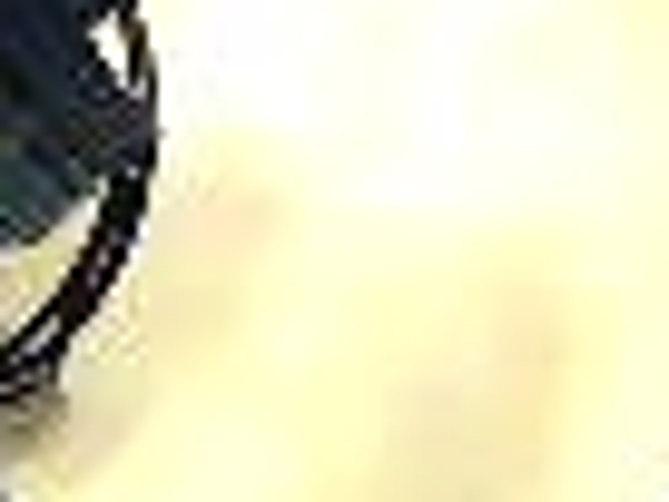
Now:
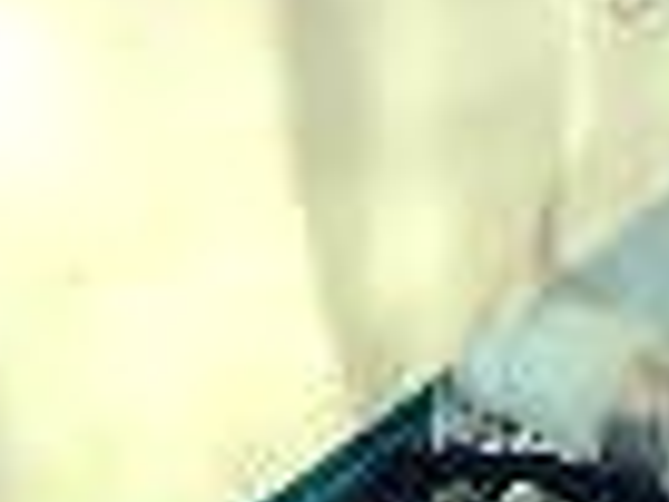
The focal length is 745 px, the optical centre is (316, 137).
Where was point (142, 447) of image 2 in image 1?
[596, 393]
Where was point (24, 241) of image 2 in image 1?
out of view
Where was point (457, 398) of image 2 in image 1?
out of view
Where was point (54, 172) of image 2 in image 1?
out of view
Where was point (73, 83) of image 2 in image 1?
out of view
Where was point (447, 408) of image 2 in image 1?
out of view
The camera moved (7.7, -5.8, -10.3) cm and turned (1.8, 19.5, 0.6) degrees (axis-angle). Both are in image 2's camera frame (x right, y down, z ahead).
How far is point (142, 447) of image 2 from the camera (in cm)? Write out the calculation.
In image 1: (596, 393)
Lens distortion: too large to triangulate
Depth by eye ≈ 27.5 cm
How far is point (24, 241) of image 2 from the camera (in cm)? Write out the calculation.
In image 1: out of view, so can't triangulate
Depth by eye ≈ 22.4 cm
